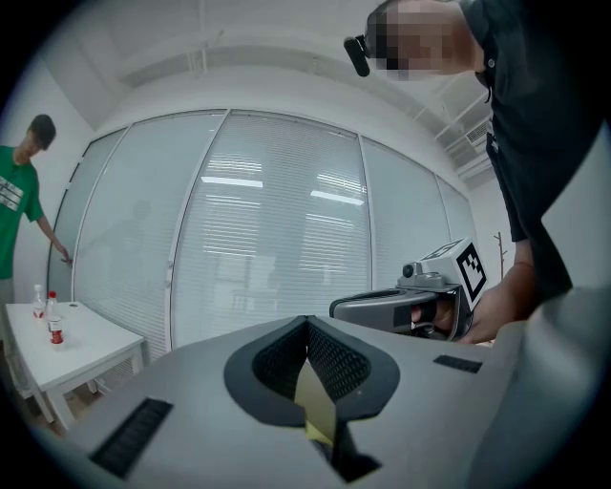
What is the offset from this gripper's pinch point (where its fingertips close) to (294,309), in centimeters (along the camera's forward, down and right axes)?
(57.6, 26.9, -6.2)

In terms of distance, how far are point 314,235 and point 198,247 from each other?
2.004 ft

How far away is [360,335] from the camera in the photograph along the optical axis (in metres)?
0.07

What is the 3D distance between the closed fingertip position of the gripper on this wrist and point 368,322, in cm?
5.5

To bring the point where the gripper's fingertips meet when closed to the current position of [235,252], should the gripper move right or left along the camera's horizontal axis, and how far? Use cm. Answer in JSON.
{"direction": "left", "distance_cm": 35.3}

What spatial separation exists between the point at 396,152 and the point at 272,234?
144.7cm

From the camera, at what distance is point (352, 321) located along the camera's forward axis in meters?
0.12

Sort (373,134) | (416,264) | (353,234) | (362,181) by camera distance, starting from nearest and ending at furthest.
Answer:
(416,264), (353,234), (362,181), (373,134)

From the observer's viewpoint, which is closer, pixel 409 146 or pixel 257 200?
pixel 257 200

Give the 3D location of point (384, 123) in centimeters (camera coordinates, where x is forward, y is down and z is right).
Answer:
(122.8, -138.8, 89.5)

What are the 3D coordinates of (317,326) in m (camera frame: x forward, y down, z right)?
(0.086, 0.052, 0.008)

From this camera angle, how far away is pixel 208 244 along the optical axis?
0.64m

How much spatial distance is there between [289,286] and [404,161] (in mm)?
1542

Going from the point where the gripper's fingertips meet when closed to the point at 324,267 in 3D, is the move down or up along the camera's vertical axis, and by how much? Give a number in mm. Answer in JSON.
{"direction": "down", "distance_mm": 66}

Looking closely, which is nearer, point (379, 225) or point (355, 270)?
point (355, 270)

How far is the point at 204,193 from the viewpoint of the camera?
2.231ft

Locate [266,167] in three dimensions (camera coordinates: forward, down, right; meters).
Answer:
(0.796, -0.473, -0.233)

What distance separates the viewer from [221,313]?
0.60m

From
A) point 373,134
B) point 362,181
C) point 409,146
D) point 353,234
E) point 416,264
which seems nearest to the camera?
point 416,264

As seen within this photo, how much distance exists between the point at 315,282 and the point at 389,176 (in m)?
1.05

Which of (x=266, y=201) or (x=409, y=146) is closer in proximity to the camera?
(x=266, y=201)

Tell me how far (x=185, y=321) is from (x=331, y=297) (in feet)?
2.51

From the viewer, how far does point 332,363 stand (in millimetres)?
68

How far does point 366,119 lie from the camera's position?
115.0 cm

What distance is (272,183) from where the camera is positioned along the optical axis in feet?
2.57

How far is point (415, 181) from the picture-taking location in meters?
1.12

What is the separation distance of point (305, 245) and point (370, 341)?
0.70 metres
